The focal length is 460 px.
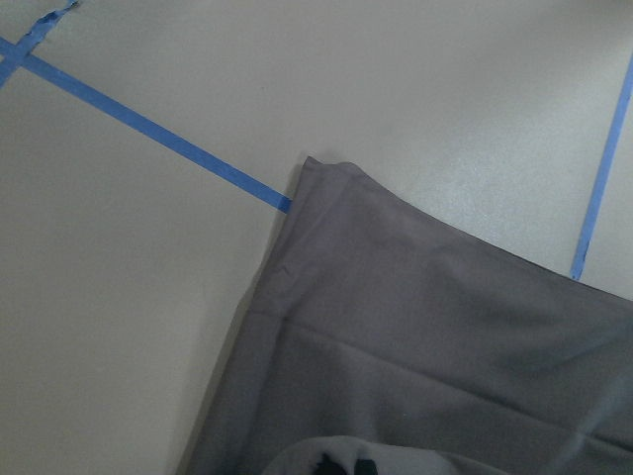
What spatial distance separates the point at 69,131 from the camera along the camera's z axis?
279mm

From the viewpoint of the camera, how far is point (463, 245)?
0.322 m

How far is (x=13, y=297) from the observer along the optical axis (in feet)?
0.828

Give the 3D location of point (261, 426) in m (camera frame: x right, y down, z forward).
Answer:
(-0.032, 0.108, 0.267)

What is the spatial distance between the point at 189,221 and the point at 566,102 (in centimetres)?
31.6

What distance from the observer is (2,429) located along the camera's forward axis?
0.238 meters

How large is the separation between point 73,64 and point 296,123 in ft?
0.475

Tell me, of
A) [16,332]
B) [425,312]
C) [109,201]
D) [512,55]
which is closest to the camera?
[16,332]

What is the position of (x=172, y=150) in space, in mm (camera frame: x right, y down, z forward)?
(-91, -57, 291)

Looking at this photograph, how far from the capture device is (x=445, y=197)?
1.083 ft

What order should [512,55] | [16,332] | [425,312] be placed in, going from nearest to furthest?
[16,332] → [425,312] → [512,55]

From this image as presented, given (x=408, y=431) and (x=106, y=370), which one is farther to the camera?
(x=408, y=431)

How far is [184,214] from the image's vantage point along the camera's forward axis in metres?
0.284

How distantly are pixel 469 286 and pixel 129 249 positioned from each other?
222 millimetres

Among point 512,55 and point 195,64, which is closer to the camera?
point 195,64

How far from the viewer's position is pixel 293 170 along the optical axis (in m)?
0.308

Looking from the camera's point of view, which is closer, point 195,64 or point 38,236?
point 38,236

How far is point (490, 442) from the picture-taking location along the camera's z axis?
0.296 metres

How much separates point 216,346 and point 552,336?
0.232 meters

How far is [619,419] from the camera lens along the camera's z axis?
322 millimetres

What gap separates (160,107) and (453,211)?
0.211 meters

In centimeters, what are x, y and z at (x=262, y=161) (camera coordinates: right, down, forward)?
(-3.6, -5.2, 30.4)

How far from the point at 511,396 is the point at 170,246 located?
0.242m
